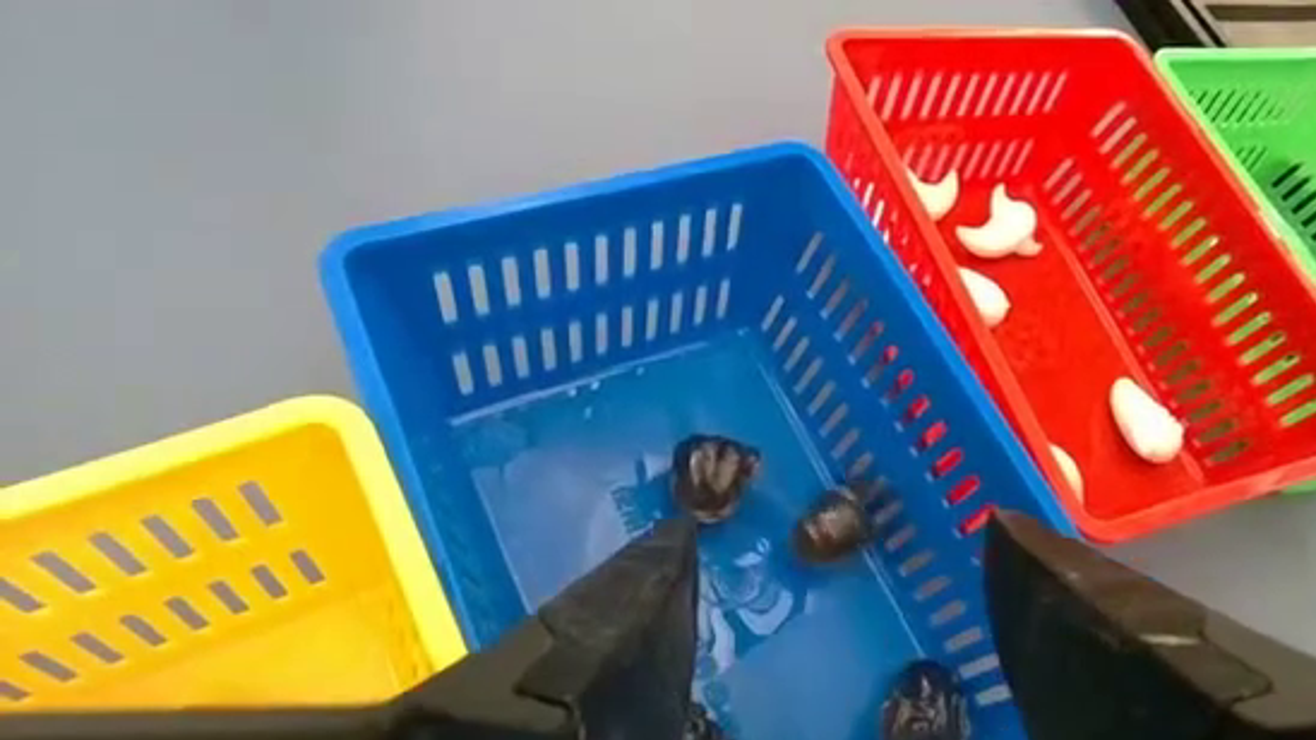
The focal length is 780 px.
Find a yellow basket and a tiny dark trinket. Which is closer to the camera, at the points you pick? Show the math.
Yellow basket: pixel (222, 580), depth ≈ 14.2 cm
Tiny dark trinket: pixel (925, 724), depth ≈ 17.1 cm
Depths: 14.2 < 17.1
Closer: yellow basket
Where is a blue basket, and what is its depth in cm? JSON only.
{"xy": [584, 323], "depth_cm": 19.1}
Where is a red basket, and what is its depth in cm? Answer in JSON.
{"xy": [1165, 299], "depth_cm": 24.5}
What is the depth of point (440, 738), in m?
0.041
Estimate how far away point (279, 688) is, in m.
0.154
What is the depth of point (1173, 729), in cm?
6.5
